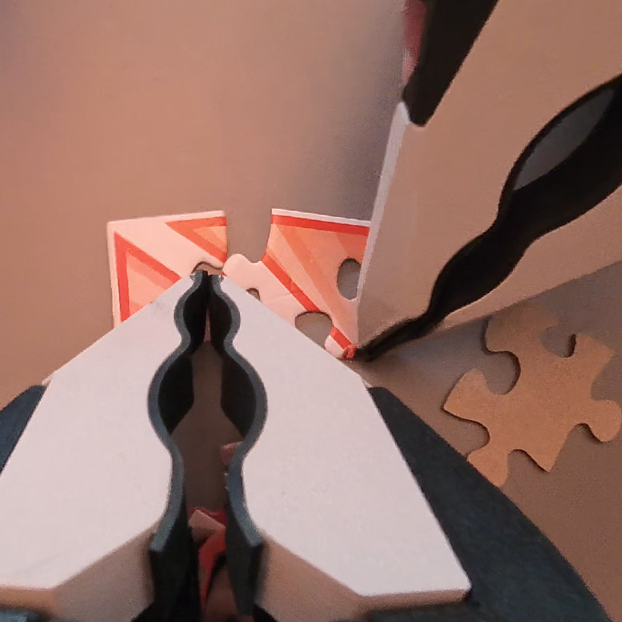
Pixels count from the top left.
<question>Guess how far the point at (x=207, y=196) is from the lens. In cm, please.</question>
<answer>Depth: 15.7 cm.</answer>
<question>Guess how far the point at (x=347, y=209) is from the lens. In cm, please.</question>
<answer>Depth: 16.4 cm.</answer>
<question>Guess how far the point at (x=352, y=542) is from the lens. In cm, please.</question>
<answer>Depth: 7.0 cm.</answer>
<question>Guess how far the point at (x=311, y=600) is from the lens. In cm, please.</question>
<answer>Depth: 6.6 cm.</answer>
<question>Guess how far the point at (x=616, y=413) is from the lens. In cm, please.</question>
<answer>Depth: 16.5 cm.</answer>
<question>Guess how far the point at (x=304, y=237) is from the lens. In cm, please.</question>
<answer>Depth: 16.0 cm.</answer>
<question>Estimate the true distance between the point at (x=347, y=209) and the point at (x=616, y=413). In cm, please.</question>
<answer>I get 9.1 cm.</answer>
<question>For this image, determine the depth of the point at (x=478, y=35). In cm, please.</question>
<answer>The point at (x=478, y=35) sits about 9.5 cm away.</answer>
